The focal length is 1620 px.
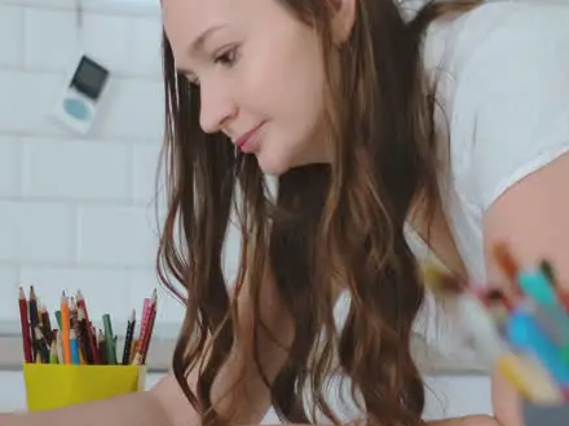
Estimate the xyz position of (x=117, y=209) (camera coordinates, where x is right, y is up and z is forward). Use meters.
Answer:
(-0.29, 0.01, 2.78)

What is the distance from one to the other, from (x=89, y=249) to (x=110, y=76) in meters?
0.30

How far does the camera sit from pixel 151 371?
227cm

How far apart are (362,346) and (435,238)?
0.23m

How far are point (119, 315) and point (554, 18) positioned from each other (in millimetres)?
1607

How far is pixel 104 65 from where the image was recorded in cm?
278

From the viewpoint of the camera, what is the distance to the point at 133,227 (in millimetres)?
2795

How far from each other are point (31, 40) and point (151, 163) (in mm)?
306

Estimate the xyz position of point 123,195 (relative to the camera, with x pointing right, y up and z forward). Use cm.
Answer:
(-28, 3, 279)

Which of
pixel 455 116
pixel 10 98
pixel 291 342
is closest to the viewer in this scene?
pixel 455 116

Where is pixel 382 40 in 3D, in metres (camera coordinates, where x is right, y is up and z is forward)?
(0.08, 0.14, 1.33)

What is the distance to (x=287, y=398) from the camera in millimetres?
1449

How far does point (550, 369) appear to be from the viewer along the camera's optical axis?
0.63 m

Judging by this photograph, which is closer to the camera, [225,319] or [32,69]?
[225,319]

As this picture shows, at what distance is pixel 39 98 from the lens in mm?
2723

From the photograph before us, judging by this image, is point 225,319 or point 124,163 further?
point 124,163

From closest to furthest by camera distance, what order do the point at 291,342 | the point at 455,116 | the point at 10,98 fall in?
the point at 455,116
the point at 291,342
the point at 10,98

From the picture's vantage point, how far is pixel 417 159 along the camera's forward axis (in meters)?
1.31

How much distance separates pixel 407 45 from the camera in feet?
4.41

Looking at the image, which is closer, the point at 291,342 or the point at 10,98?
the point at 291,342

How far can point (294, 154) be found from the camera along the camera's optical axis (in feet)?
4.53

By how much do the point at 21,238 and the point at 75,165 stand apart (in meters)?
0.16

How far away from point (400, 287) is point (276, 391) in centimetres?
24
